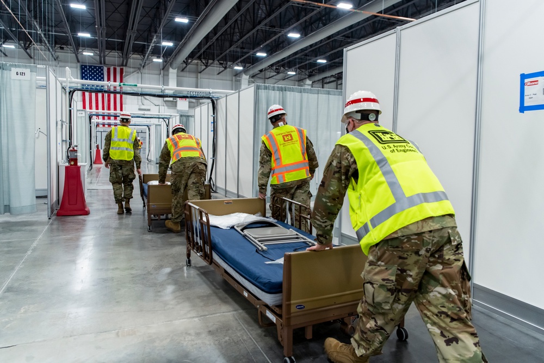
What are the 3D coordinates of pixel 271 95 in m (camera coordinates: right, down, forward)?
(-0.02, -1.72, 7.69)

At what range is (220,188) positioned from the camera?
10.1 meters

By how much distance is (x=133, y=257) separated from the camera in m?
4.67

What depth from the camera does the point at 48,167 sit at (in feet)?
21.8

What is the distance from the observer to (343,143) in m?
2.12

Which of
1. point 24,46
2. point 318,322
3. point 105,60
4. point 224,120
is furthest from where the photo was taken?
point 105,60

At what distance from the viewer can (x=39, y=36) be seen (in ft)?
46.0

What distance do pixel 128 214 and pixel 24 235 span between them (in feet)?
6.88

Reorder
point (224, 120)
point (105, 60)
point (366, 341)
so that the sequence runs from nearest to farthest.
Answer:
1. point (366, 341)
2. point (224, 120)
3. point (105, 60)

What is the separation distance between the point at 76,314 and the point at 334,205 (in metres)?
2.29

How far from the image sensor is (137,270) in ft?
13.7

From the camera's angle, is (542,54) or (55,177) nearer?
(542,54)

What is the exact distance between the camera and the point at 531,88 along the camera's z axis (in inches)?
111

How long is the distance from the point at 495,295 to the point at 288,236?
5.80ft

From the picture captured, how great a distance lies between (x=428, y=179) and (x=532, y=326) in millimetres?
1770

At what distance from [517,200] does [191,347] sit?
8.65ft

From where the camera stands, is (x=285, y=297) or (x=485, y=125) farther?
(x=485, y=125)

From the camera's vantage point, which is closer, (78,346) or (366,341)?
(366,341)

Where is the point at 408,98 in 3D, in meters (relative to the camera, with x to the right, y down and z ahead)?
(1.40, -0.85, 3.95)

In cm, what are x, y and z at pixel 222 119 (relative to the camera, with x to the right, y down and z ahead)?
(-127, -158, 980)

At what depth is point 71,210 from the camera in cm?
709

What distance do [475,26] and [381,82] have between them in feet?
4.08

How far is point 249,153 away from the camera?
7941mm
